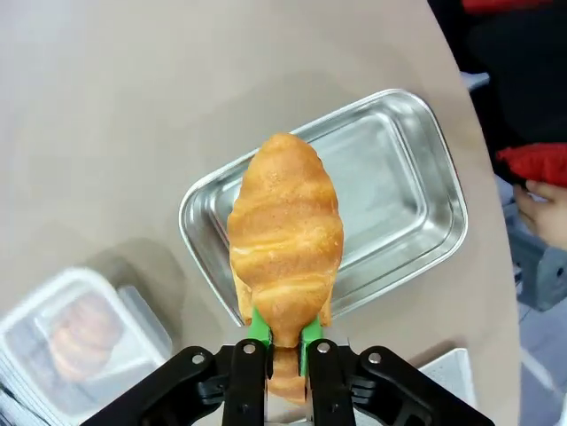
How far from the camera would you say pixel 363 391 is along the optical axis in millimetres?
92

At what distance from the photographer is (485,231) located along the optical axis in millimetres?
268

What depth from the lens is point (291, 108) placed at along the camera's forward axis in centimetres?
23.8

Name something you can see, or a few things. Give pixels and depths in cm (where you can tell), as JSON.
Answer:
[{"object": "golden croissant-shaped bread", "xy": [285, 235], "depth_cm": 11.7}, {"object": "clear airtight container", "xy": [71, 343]}, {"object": "small steel tray", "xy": [400, 177], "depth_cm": 24.7}]

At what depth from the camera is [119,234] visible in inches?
10.11

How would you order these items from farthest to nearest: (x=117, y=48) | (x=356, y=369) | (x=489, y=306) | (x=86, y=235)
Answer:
1. (x=489, y=306)
2. (x=86, y=235)
3. (x=117, y=48)
4. (x=356, y=369)

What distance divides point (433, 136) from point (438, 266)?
13.3 cm

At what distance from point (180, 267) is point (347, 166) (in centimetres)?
16.4

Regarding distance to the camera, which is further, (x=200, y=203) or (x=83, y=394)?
(x=83, y=394)

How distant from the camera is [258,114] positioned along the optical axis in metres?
0.24

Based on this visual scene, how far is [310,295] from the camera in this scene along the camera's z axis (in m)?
0.11

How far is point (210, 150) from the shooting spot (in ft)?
0.80

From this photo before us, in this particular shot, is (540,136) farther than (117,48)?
Yes

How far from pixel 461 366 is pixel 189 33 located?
1.410ft

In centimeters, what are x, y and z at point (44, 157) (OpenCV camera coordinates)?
(-22.5, -5.9, 23.7)

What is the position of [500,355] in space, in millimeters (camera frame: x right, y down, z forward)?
(267, 167, 307)

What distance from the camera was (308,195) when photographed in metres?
0.12

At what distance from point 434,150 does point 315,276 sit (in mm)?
146
